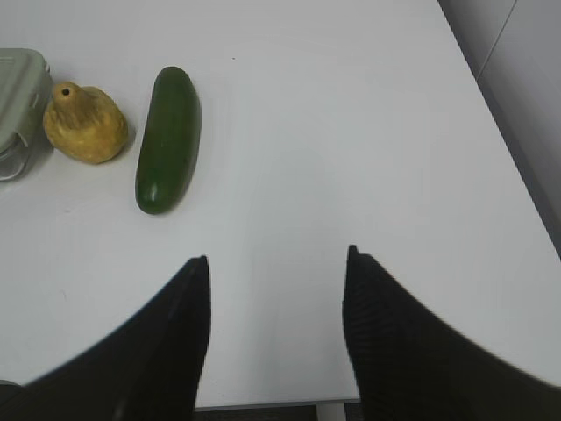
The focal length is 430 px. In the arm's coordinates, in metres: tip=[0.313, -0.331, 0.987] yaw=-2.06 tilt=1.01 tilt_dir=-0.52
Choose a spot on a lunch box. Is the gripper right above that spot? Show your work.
Lunch box: at (19, 96)
Going straight down, the gripper lands at: (259, 405)
Offset right in the picture ~ -0.219 m
Offset up in the picture ~ 0.252 m
Picture right, in the arm's axes = (cos(yaw), sin(yaw)) = (cos(-2.06), sin(-2.06)) = (-0.470, -0.883)
Picture up, in the arm's axes = (-sin(yaw), cos(yaw)) = (0.883, -0.470)
Move = offset right * picture right + offset up * picture up = -0.219 * (-0.470, -0.883) + 0.252 * (0.883, -0.470) = (0.325, 0.075) m
Goal = tip + move = (0.313, -0.331) + (0.325, 0.075) = (0.638, -0.256) m
Distance to move = sqrt(0.325**2 + 0.075**2) = 0.334 m
Lined up (within 0.02 m)? 0.334 >= 0.02, so no
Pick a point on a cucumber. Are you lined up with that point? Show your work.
Cucumber: at (168, 139)
Going straight down, the gripper lands at: (259, 405)
Offset right in the picture ~ -0.086 m
Offset up in the picture ~ 0.221 m
Picture right, in the arm's axes = (cos(yaw), sin(yaw)) = (cos(-2.06), sin(-2.06)) = (-0.470, -0.883)
Picture up, in the arm's axes = (-sin(yaw), cos(yaw)) = (0.883, -0.470)
Move = offset right * picture right + offset up * picture up = -0.086 * (-0.470, -0.883) + 0.221 * (0.883, -0.470) = (0.236, -0.028) m
Goal = tip + move = (0.313, -0.331) + (0.236, -0.028) = (0.549, -0.359) m
Distance to move = sqrt(0.236**2 + (-0.028)**2) = 0.238 m
Lined up (within 0.02 m)? 0.238 >= 0.02, so no
